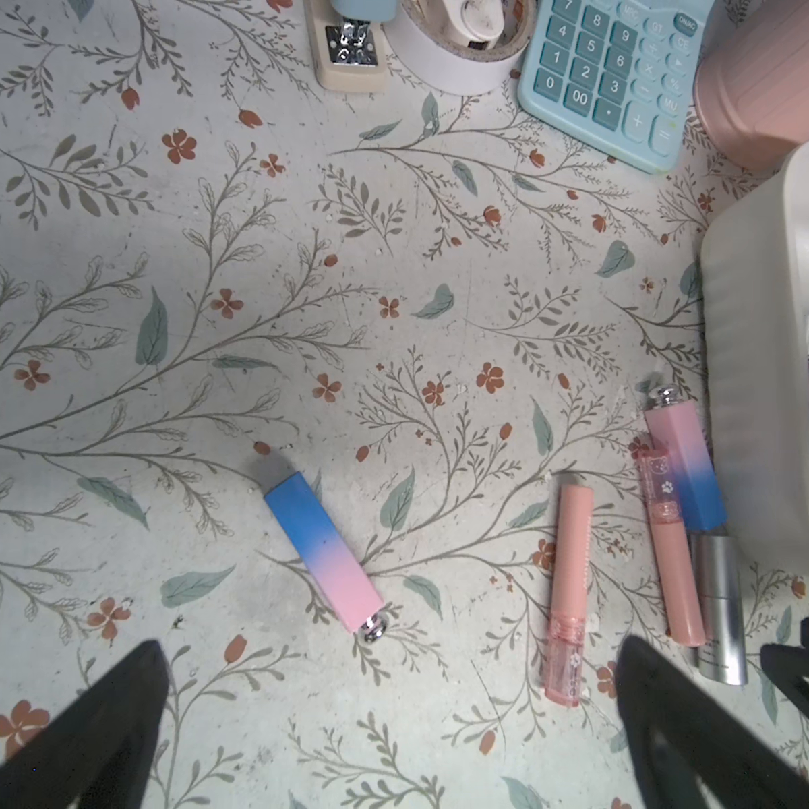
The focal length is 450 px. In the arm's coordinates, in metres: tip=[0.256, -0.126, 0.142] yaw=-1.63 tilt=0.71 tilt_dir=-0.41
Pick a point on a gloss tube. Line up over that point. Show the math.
Gloss tube: at (565, 642)
Going straight down, the gripper lands at: (317, 576)
Offset right in the image ~ 0.127 m
Offset up in the image ~ -0.037 m
Image right, in the arm's axes = (cos(yaw), sin(yaw)) = (cos(-1.63), sin(-1.63)) = (-0.059, -0.998)
Image up, in the arm's axes = (-sin(yaw), cos(yaw)) = (0.998, -0.059)
Move = offset right * image right + offset up * image up = 0.127 * (-0.059, -0.998) + (-0.037) * (0.998, -0.059) = (-0.044, -0.125) m
Goal = tip + move = (0.256, -0.126) + (-0.044, -0.125) = (0.212, -0.251) m
Length of the move = sqrt((-0.044)**2 + (-0.125)**2) = 0.133 m
Lined up before the move (within 0.02 m)? 0.133 >= 0.02, so no
